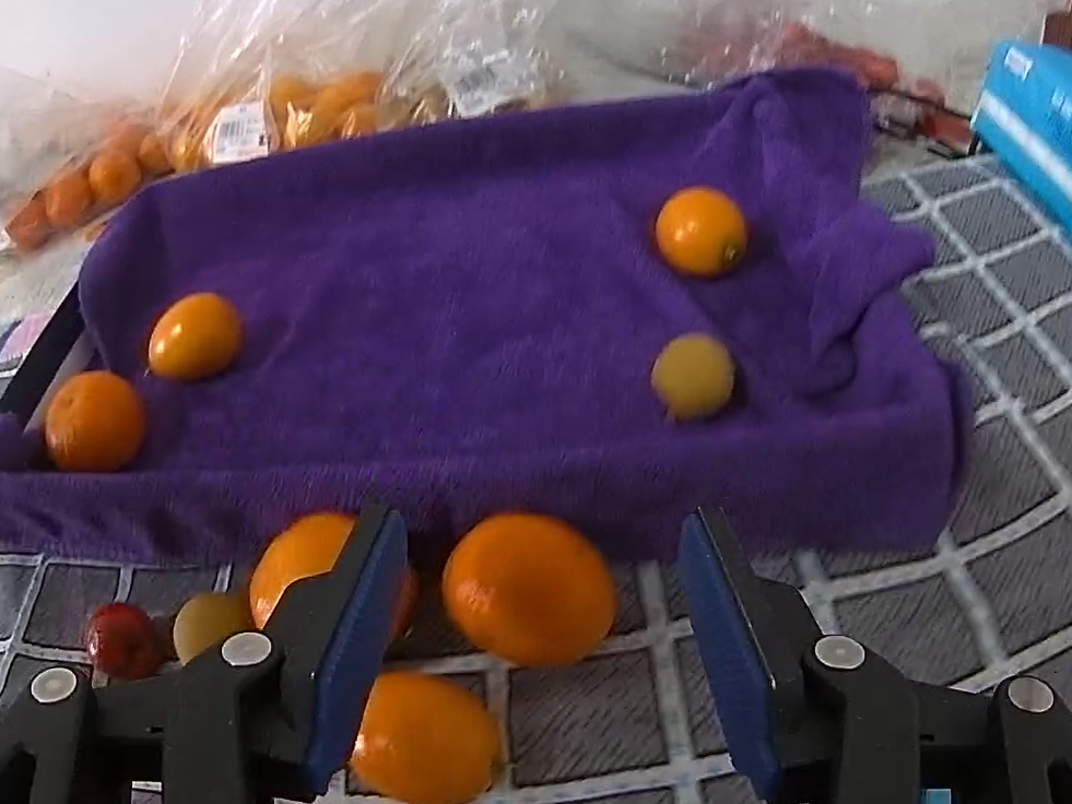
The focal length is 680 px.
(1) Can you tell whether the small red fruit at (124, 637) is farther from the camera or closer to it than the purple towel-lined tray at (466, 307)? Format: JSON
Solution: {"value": "closer"}
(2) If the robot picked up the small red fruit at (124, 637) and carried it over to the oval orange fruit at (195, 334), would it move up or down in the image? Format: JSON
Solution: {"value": "up"}
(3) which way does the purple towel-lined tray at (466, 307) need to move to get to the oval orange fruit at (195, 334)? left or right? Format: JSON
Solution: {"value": "left"}
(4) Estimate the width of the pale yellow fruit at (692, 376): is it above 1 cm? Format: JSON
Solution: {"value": true}
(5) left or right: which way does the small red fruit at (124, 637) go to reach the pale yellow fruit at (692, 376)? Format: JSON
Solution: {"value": "right"}
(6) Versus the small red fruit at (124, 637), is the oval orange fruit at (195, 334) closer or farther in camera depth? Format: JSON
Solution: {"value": "farther"}
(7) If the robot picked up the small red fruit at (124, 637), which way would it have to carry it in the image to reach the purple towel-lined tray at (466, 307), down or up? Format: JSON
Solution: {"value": "up"}
